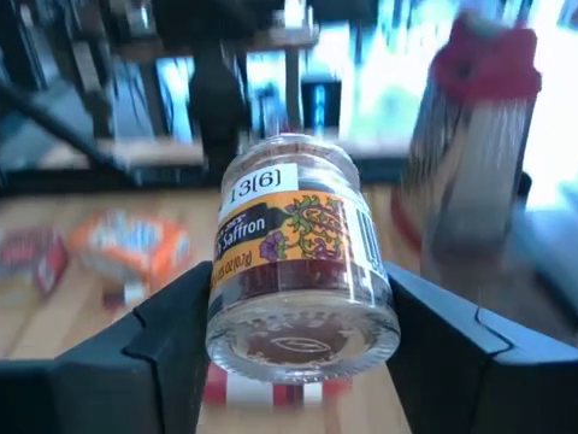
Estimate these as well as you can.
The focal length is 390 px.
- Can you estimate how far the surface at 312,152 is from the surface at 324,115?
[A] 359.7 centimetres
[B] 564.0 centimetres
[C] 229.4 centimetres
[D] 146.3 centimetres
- [C] 229.4 centimetres
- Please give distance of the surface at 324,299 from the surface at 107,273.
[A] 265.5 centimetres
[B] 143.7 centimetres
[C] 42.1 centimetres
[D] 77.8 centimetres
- [C] 42.1 centimetres
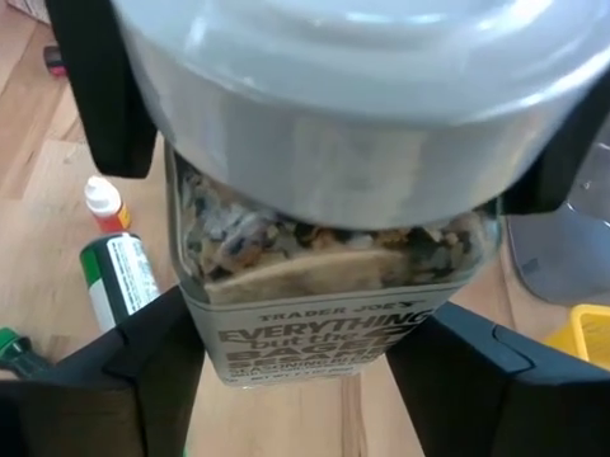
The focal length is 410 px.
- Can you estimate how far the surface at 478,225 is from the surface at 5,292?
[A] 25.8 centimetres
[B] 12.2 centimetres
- [A] 25.8 centimetres
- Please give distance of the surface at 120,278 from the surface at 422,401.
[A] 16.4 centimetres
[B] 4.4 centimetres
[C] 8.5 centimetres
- [A] 16.4 centimetres
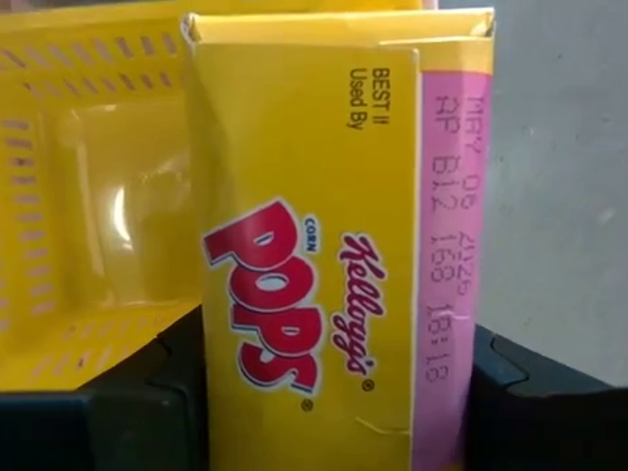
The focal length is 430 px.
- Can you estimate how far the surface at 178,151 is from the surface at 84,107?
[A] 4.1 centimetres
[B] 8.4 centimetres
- [A] 4.1 centimetres
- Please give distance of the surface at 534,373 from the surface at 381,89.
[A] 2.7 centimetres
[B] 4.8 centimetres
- [B] 4.8 centimetres
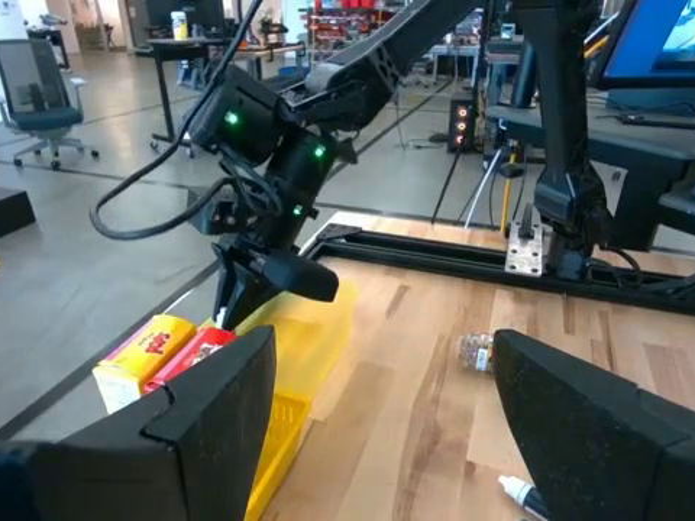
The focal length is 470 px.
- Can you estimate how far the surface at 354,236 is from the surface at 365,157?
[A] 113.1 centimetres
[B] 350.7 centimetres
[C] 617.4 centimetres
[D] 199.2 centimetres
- [B] 350.7 centimetres
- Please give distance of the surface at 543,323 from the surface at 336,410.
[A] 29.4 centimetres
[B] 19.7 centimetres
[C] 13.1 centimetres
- [A] 29.4 centimetres
